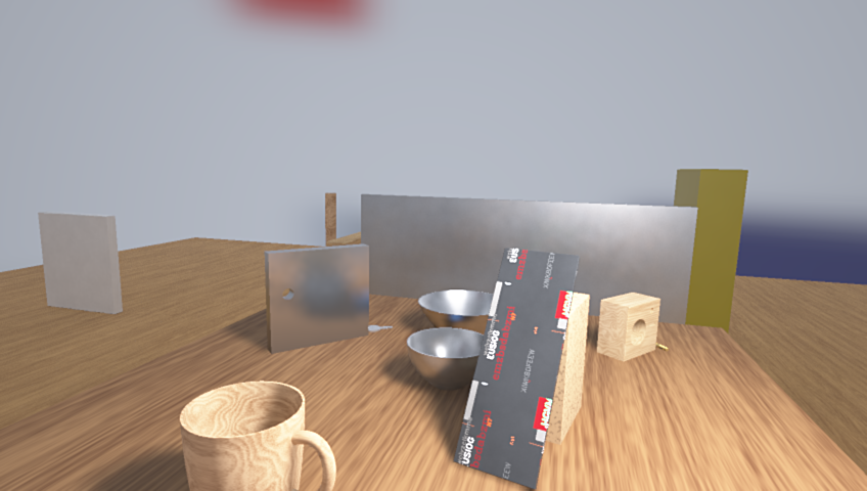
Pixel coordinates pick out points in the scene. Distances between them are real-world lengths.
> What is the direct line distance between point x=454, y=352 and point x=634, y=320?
28 cm
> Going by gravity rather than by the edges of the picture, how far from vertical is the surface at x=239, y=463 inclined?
3°
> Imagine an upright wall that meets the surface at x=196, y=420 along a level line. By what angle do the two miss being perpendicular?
88°
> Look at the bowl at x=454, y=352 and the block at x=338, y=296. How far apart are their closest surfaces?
16 cm
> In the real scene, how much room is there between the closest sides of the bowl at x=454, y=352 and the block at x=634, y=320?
21 cm
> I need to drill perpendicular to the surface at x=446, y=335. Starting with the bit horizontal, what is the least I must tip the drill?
9°
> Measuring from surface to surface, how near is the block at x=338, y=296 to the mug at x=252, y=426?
30 cm
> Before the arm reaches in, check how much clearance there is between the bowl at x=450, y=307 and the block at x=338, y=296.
8 cm
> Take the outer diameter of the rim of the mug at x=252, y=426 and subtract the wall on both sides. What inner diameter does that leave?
9 cm
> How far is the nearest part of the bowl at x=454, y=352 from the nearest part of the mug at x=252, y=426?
20 cm
